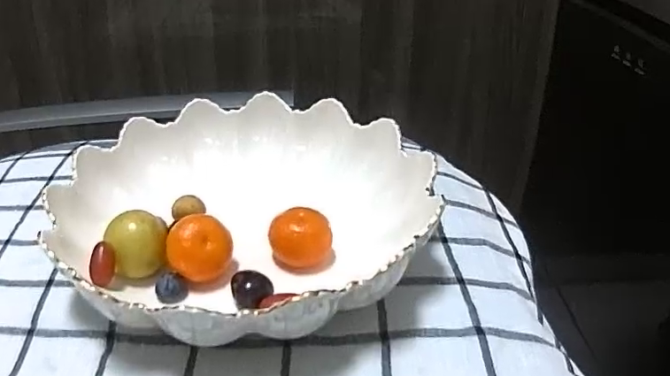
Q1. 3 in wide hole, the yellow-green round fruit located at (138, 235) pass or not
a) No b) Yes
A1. b

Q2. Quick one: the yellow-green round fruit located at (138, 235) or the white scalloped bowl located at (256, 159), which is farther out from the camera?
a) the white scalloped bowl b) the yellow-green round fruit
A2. a

